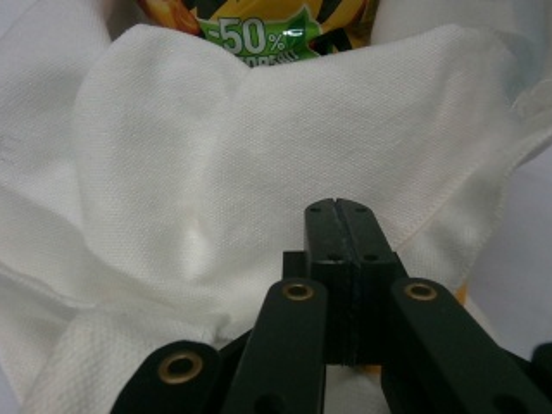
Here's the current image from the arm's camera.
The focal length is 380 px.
[request] Estimate the distance from the camera to the spot at pixel (366, 188). (in millimetres) Roughly is fine.
[reply] 109
[request] Along the viewing direction, how far away is the spot at pixel (256, 180)? (in millimetres) Roughly is fine.
[reply] 109
[request] How far does the camera sit from the spot at pixel (226, 228)? (in millimetres) Roughly is fine.
[reply] 109
[request] In this picture, how far from the camera is the spot at pixel (282, 135)? (in millimetres) Roughly is fine.
[reply] 110
[request] Could you estimate how far the spot at pixel (268, 216) is from the camera? (in millimetres) Roughly is fine.
[reply] 109
[request] What's the 3D distance the spot at pixel (226, 228) to the spot at pixel (366, 188)? (in millimetres) Roughly is fine.
[reply] 42
[request] What's the depth to the spot at pixel (116, 119)? (in millimetres) Roughly is fine.
[reply] 114
